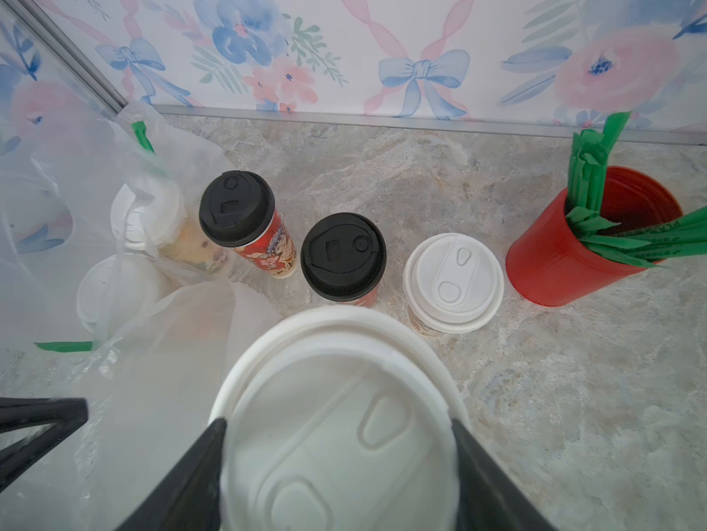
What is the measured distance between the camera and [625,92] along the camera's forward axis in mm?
469

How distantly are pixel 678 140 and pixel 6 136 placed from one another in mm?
1163

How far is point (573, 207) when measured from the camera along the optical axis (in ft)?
1.025

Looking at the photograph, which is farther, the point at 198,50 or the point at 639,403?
the point at 198,50

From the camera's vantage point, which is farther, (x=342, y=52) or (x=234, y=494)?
(x=342, y=52)

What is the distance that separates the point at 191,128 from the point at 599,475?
854 millimetres

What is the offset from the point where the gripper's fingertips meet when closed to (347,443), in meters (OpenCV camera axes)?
(0.001, -0.003, -0.009)

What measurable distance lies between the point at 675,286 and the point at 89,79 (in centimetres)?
110.6

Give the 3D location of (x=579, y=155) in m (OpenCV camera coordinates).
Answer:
(0.197, -0.090, 0.267)

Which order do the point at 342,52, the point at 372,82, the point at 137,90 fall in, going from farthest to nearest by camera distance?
the point at 137,90 > the point at 372,82 > the point at 342,52

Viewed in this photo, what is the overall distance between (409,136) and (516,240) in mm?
254

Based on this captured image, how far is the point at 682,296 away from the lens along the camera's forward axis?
41.5 centimetres

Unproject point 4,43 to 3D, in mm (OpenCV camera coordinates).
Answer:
(-615, -366, 499)

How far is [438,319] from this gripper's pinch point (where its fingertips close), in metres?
0.197

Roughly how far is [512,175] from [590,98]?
0.499 feet

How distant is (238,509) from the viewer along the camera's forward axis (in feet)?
0.260

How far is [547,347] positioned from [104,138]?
59.3 centimetres

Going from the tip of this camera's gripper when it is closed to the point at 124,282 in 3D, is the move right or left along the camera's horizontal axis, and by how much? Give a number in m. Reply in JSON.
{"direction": "left", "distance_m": 0.245}

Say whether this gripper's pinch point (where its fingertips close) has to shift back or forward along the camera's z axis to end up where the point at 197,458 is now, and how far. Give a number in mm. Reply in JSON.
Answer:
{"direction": "back", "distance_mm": 27}

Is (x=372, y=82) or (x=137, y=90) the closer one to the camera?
(x=372, y=82)

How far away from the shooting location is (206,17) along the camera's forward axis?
0.484m

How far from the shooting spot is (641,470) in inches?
14.21

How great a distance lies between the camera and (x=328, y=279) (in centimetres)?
28.7

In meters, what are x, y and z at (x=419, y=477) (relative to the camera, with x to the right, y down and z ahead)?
(0.018, 0.056, 0.084)

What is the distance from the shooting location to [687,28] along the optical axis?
38.9 centimetres

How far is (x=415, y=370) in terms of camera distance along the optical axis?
0.296ft

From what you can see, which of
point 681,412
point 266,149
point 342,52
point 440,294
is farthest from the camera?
point 266,149
